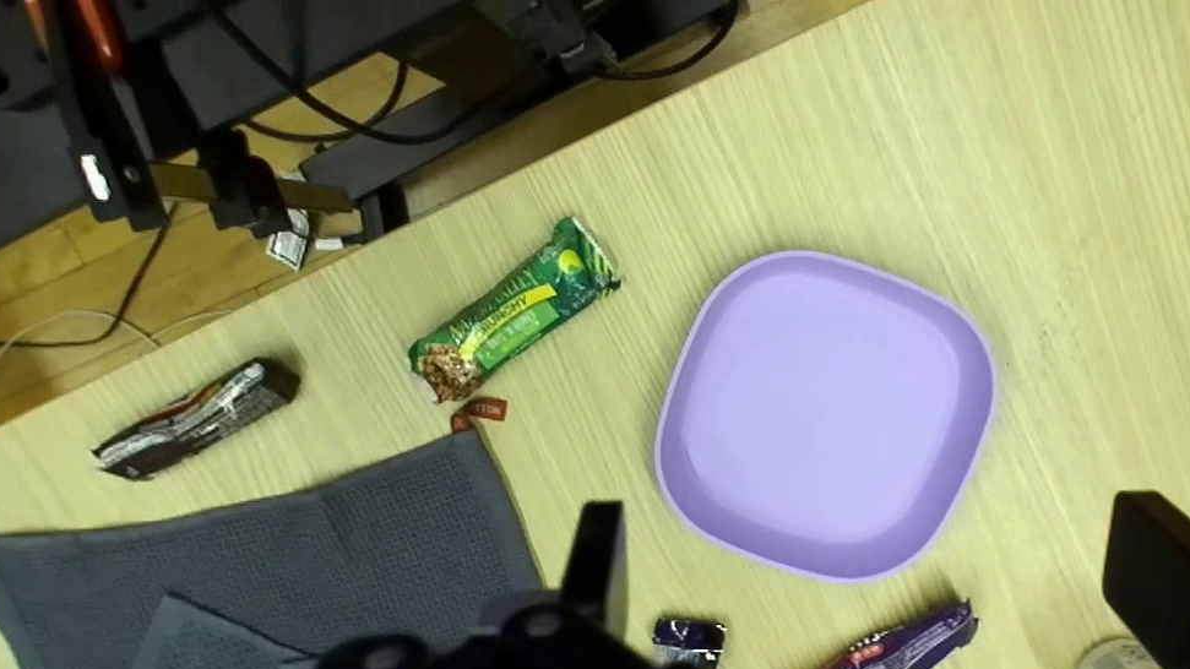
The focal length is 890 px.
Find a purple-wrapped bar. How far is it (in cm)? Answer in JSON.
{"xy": [883, 664], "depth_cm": 55.8}
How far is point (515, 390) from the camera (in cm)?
54.3
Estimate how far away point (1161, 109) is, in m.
0.51
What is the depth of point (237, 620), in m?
0.57
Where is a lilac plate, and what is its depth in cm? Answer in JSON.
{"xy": [826, 418], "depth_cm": 54.7}
